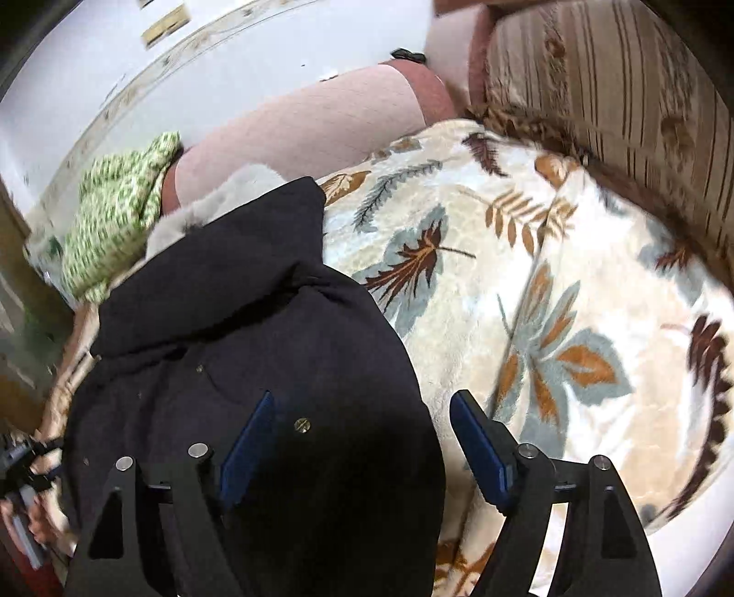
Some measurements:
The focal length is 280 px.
1. How distant is point (280,277) from point (311,386)?
a. 12.4 centimetres
b. 8.7 centimetres
c. 6.1 centimetres
d. 17.7 centimetres
a.
2. Judging from the image, how far is point (195,154) from point (604,288)?
a. 83.3 centimetres
b. 165.9 centimetres
c. 330.3 centimetres
d. 658.0 centimetres
a.
3. how far away is point (277,162) from point (440,411)
a. 208.0 centimetres
b. 31.7 centimetres
c. 59.4 centimetres
d. 111.1 centimetres
c.
